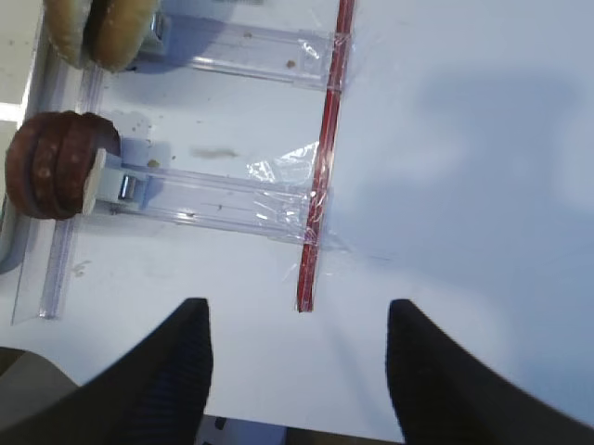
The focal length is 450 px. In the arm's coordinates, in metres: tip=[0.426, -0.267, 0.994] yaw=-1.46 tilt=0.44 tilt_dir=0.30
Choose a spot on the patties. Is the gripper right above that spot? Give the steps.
Patties: pixel (46, 167)
Going straight down, the gripper lands at: (321, 272)
Gap right in the picture ≈ -0.147 m
Gap up in the picture ≈ 0.062 m
Picture right, in the arm's axes = (cos(yaw), sin(yaw)) = (cos(-1.46), sin(-1.46)) = (0.111, -0.994)
Picture up, in the arm's axes = (-sin(yaw), cos(yaw)) = (0.994, 0.111)
Move = gap right × picture right + gap up × picture up = -0.147 × (0.111, -0.994) + 0.062 × (0.994, 0.111) = (0.045, 0.153) m
Goal = tip + move = (0.426, -0.267) + (0.045, 0.153) = (0.471, -0.114) m
Length of the move = √(0.045² + 0.153²) = 0.159 m
Lined up (within 0.02 m)? 0.159 ≥ 0.02, so no
